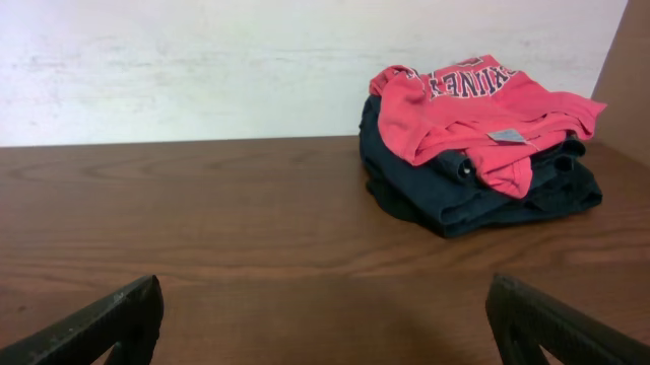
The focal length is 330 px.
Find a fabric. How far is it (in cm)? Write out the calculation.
Position in the image: (459, 104)
Edges: (371, 85), (556, 143)
Size in pixels = √((556 − 371)² + (143 − 85)²) = 194 px
Actual size ≈ 23.5 cm
Distance = focal length × actual size / size in pixels = 330 × 23.5 / 194 = 40.0 cm
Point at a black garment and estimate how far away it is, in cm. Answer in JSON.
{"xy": [434, 198], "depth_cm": 34.6}
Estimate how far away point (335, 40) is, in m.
0.54
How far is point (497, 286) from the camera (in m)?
0.09
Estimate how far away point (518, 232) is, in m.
0.38
